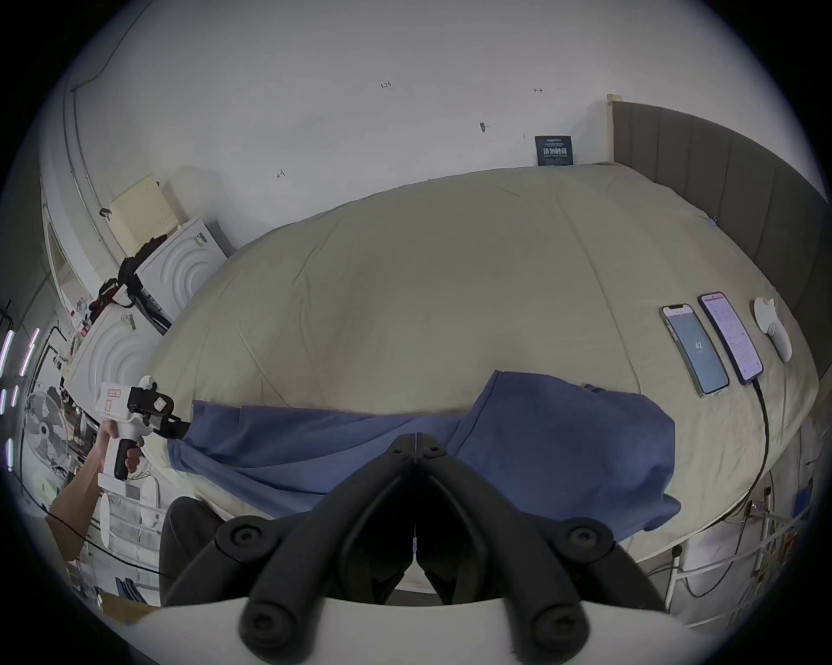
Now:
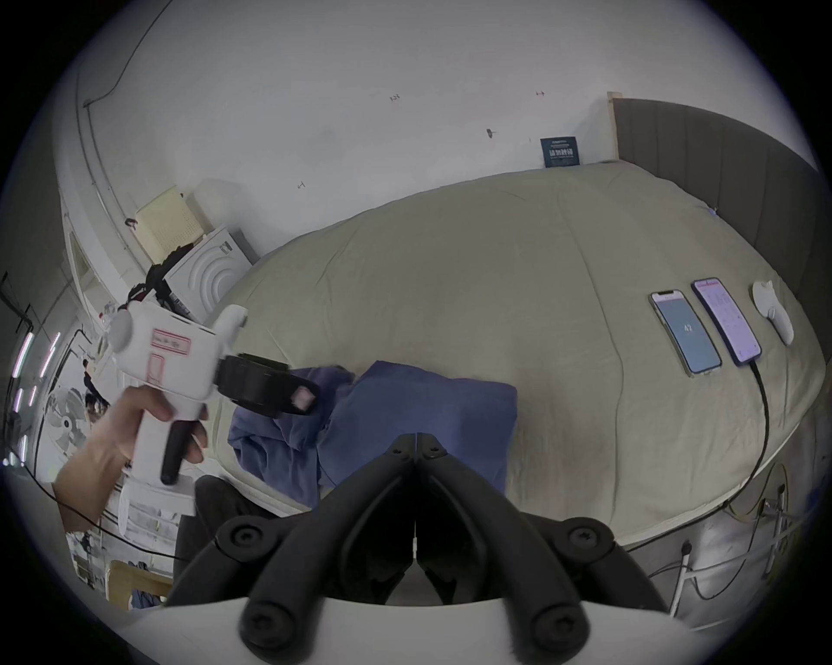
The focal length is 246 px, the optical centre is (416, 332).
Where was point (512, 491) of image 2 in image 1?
hidden
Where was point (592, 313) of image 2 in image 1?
[606, 328]
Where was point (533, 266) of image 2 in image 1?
[539, 271]
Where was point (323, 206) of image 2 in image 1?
[303, 196]
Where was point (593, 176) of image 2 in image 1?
[590, 177]
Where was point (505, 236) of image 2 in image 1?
[504, 236]
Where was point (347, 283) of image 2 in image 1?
[328, 282]
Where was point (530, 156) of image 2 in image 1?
[523, 152]
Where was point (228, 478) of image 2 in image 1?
[204, 500]
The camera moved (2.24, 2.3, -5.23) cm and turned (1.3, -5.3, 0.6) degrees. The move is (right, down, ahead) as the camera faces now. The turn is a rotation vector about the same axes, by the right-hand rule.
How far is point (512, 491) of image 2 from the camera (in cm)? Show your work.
In image 1: hidden, so can't triangulate
Estimated depth ≈ 19.0 cm
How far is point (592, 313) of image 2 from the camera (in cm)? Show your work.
In image 1: (606, 328)
Lens distortion: too large to triangulate
Estimated depth ≈ 28.2 cm
